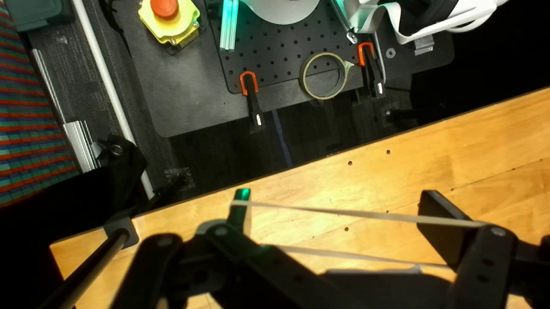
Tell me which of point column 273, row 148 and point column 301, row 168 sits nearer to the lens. point column 301, row 168
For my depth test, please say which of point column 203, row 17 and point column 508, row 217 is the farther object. point column 508, row 217
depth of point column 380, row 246 64.9 cm
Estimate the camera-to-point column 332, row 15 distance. 58.9 cm
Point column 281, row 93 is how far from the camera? 59.8 cm
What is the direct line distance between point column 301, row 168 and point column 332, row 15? 29.2 cm
